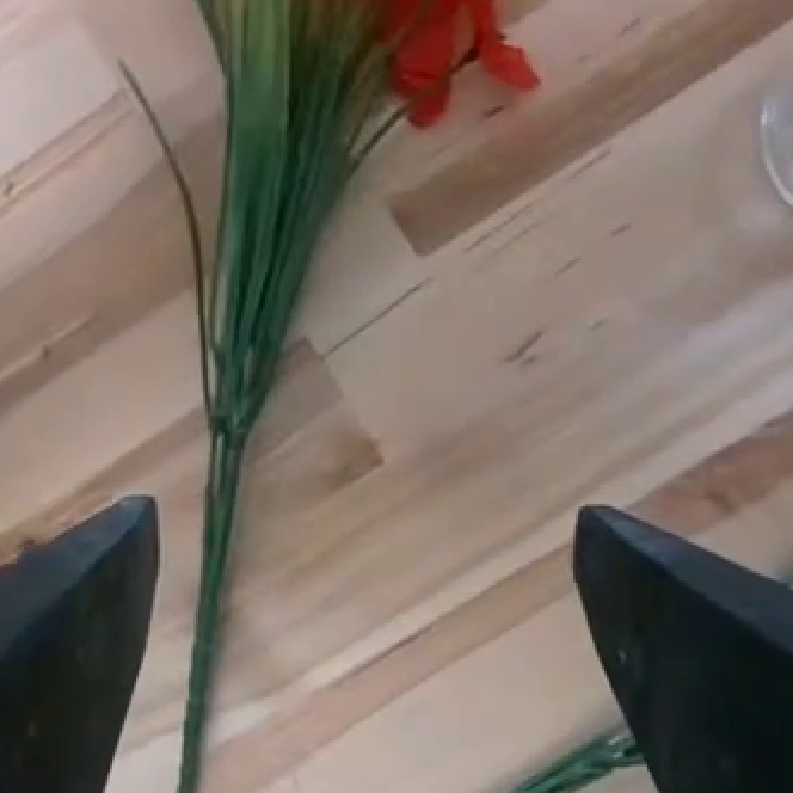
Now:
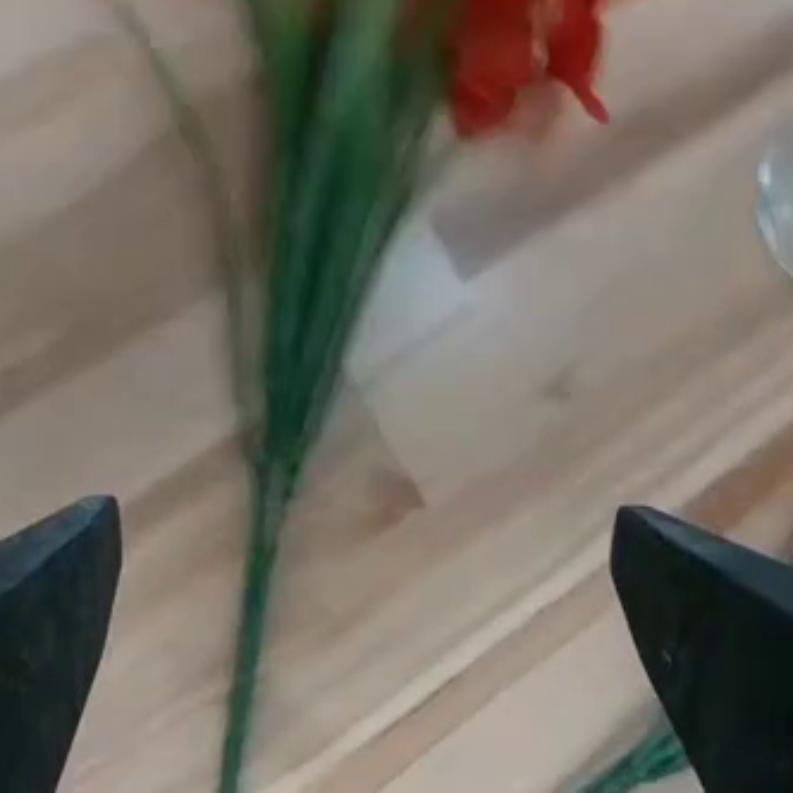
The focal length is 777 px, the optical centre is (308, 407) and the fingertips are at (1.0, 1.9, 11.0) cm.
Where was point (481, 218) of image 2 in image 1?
[438, 198]
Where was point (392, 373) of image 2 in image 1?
[354, 343]
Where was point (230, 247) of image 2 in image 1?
[201, 251]
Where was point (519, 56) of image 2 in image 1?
[442, 45]
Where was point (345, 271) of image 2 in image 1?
[279, 263]
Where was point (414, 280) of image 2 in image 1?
[371, 259]
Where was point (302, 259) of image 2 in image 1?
[235, 263]
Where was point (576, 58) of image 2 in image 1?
[493, 37]
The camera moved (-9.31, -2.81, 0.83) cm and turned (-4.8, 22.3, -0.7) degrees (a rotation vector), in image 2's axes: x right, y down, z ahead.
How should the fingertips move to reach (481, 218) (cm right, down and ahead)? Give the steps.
Match in image 1: (438, 198)
Lens distortion: small
Corrected for the turn = (438, 198) rotated by (4.8, -22.3, 0.7) degrees = (134, 123)
Shift in x = 134 - 481 = -347 px
Pixels from centre = 134 - 308 = -174 px
Depth = (focal length × move right - pixels from centre × move ahead) / shift = (777 × (-9.31) - (-174) × 0.83) / (-347) = (-7233.87 - (-144.42)) / (-347) = -7089.45 / (-347) = 20.4 cm
Right of the camera = (x - centre x) × depth / focal length = (481 - 308) × 20.4 / 777 = 4.5 cm
Down from the camera = (y - centre y) × depth / focal length = (218 - 407) × 20.4 / 777 = -5.0 cm
From the fingertips = (right, down, depth) - fingertips = (4.5, -5.0, 20.4) - (1.0, 1.9, 11.0) = (3.5, -6.9, 9.4) cm
Between the fingers? no
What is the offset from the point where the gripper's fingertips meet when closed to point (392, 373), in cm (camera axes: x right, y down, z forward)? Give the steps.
Match in image 1: (354, 343)
Lens distortion: small
Corrected for the turn = (354, 343) rotated by (4.8, -22.3, 0.7) degrees = (42, 269)
Shift in x = 42 - 392 = -350 px
Pixels from centre = 42 - 308 = -266 px
Depth = (focal length × move right - pixels from centre × move ahead) / shift = (777 × (-9.31) - (-266) × 0.83) / (-350) = (-7233.87 - (-220.78)) / (-350) = -7013.09 / (-350) = 20.0 cm
Right of the camera = (x - centre x) × depth / focal length = (392 - 308) × 20.0 / 777 = 2.2 cm
Down from the camera = (y - centre y) × depth / focal length = (373 - 407) × 20.0 / 777 = -0.9 cm
From the fingertips = (right, down, depth) - fingertips = (2.2, -0.9, 20.0) - (1.0, 1.9, 11.0) = (1.2, -2.8, 9.0) cm
Between the fingers? no
